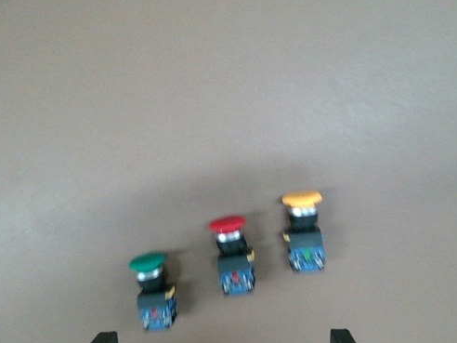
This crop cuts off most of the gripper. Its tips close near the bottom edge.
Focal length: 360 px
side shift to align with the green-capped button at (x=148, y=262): left 9.2 centimetres
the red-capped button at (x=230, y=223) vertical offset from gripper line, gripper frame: up 1.9 centimetres
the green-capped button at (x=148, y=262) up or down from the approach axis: down
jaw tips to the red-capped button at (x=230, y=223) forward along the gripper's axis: 20.1 centimetres
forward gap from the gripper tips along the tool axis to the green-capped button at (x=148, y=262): 21.1 centimetres
